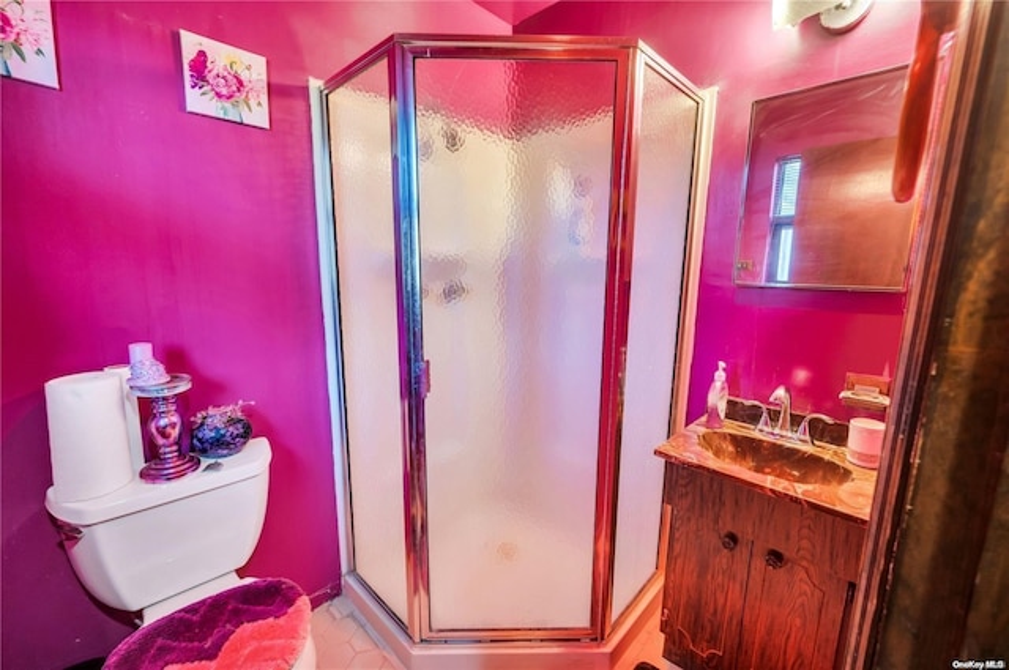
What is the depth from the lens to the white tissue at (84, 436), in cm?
98.6
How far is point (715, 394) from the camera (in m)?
1.51
